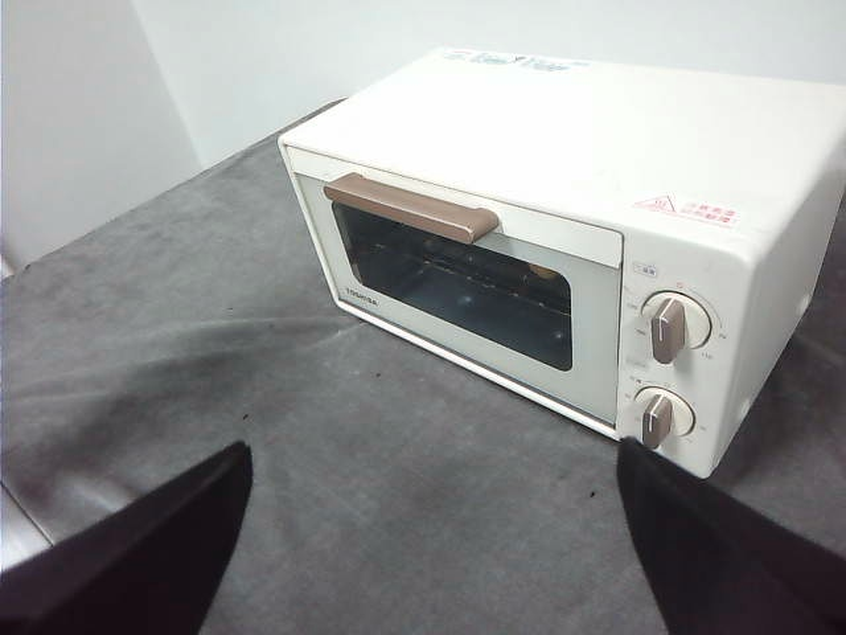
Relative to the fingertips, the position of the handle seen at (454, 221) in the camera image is higher.
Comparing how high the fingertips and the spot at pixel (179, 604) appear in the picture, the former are higher.
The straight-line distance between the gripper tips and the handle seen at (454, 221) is 262 millimetres.
